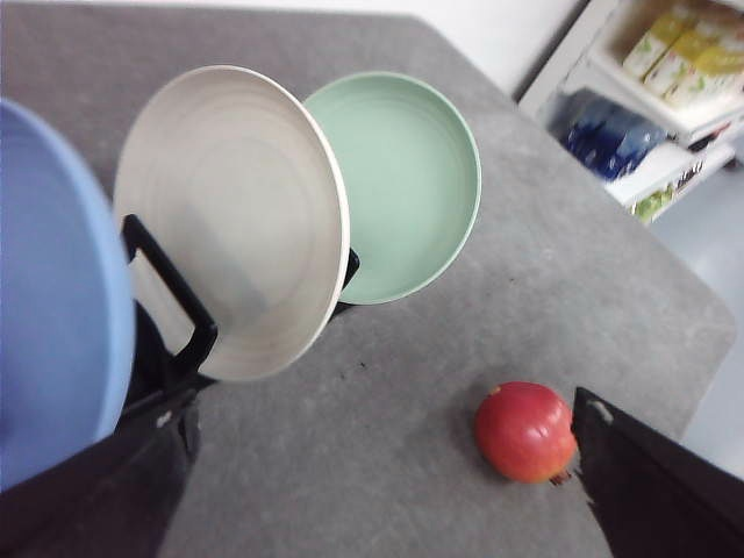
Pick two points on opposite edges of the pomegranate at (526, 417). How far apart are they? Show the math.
Actual span ≈ 8.8 cm
Edges: (524, 483), (528, 382)
Apparent span = √((528 - 524)² + (483 - 382)²) = 101 px
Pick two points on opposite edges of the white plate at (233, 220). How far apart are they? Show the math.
Actual span ≈ 21.7 cm
Edges: (170, 81), (310, 345)
Apparent span = √((310 - 170)² + (345 - 81)²) = 299 px
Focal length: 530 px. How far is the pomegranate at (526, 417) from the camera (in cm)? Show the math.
Distance = focal length × actual span / apparent span = 530 × 8.8 / 101 = 46.2 cm
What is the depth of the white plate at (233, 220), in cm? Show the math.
Distance = focal length × actual span / apparent span = 530 × 21.7 / 299 = 38.5 cm
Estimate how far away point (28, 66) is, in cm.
55.4
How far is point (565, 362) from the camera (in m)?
0.65
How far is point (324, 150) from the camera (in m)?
0.34
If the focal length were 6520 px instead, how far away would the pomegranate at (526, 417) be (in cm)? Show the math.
Distance = focal length × actual span / apparent span = 6520 × 8.8 / 101 = 568.1 cm
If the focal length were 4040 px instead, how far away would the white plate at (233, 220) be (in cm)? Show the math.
Distance = focal length × actual span / apparent span = 4040 × 21.7 / 299 = 293.2 cm
